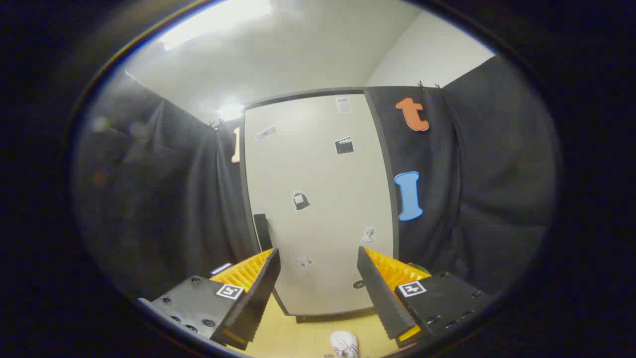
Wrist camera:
Q: Give me the depth of pixel (373, 90).
A: About 0.89 meters
Q: Give me the depth of pixel (210, 90).
A: About 1.47 meters
Q: Give me the depth of pixel (364, 216).
A: About 0.37 meters
Q: Give me the depth of pixel (377, 100).
A: About 0.89 meters
Q: Give me the depth of pixel (431, 130).
A: About 0.81 meters
Q: Give me the depth of pixel (342, 140).
A: About 0.38 meters
